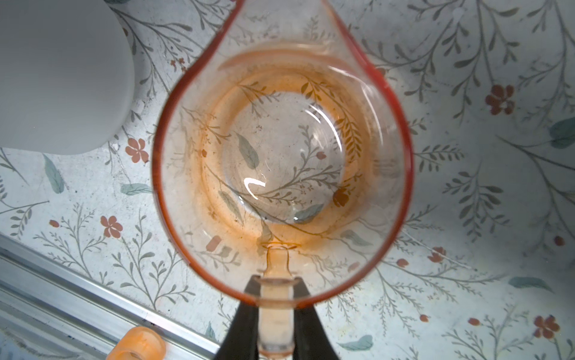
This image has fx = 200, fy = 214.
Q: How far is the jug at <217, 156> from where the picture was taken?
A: Depth: 0.146 metres.
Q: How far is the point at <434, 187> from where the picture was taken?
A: Depth: 0.141 metres.
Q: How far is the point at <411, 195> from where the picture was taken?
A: Depth: 0.142 metres.
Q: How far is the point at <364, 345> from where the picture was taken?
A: Depth: 0.163 metres.
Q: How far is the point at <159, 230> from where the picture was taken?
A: Depth: 0.160 metres.
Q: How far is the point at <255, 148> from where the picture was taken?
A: Depth: 0.145 metres.
